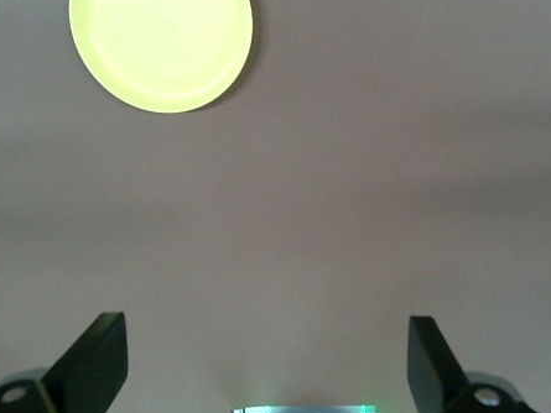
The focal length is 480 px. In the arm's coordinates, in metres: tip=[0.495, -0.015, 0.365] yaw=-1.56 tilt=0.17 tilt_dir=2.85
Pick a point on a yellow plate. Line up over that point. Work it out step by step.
Yellow plate: pixel (159, 0)
Where the gripper would land: (307, 115)
Error right in the image ≈ -0.149 m
Error up in the image ≈ 0.122 m
Image right, in the arm's axes = (cos(yaw), sin(yaw)) = (cos(-1.56), sin(-1.56)) = (0.011, -1.000)
Image up, in the arm's axes = (-sin(yaw), cos(yaw)) = (1.000, 0.011)
Move = error right × image right + error up × image up = -0.149 × (0.011, -1.000) + 0.122 × (1.000, 0.011) = (0.120, 0.150) m
New position = tip + move = (0.495, -0.015) + (0.120, 0.150) = (0.615, 0.135) m
Distance to move = √(0.120² + 0.150²) = 0.192 m
Already lined up (within 0.02 m)? 0.192 ≥ 0.02, so no
